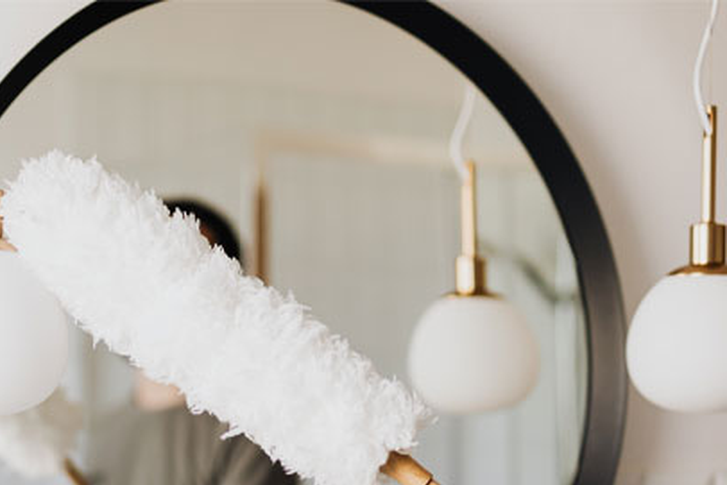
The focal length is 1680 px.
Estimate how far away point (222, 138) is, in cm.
162.9
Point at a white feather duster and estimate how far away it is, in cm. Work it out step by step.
Pixel: (208, 324)
Endpoints: (15, 181), (387, 457)
Size in the image = sqrt((387 - 15)^2 + (457 - 181)^2) = 463 px
Actual size ≈ 36.0 cm
Depth = focal length * actual size / size in the image = 1680 * 36.0 / 463 = 130.6 cm
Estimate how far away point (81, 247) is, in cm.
129.6
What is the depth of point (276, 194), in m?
1.65
